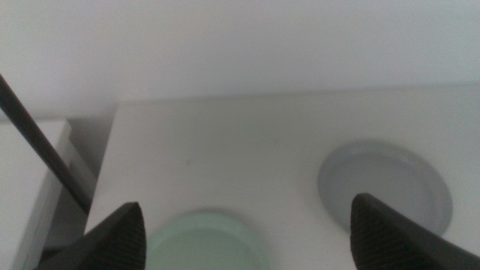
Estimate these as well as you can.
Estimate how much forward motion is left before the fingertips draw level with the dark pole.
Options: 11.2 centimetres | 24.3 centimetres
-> 24.3 centimetres
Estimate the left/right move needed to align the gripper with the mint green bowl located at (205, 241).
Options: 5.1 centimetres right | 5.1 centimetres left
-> 5.1 centimetres left
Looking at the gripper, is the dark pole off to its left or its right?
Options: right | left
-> left
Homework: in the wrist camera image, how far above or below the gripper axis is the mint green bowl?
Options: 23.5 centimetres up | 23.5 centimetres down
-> 23.5 centimetres down
